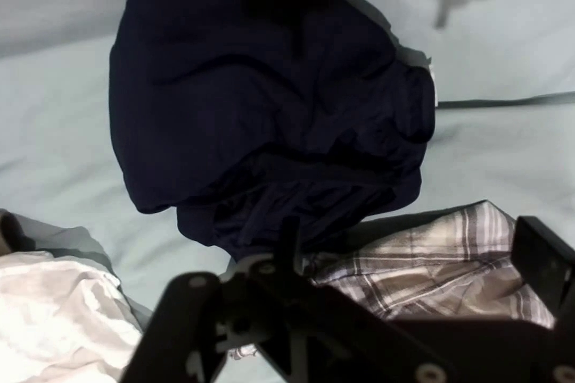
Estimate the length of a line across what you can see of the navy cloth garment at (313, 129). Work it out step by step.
Physical size ~ 25.4 cm
Endpoints: (111, 129), (433, 129)
Apparent size = 433 - 111 = 322 px
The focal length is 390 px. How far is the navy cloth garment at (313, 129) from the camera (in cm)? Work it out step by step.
Depth = focal length * physical size / apparent size = 390 * 25.4 / 322 = 30.8 cm
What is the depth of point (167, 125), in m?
0.294
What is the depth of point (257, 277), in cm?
11.1
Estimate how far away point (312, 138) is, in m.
0.315
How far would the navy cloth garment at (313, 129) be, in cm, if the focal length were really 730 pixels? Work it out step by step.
Depth = focal length * physical size / apparent size = 730 * 25.4 / 322 = 57.6 cm
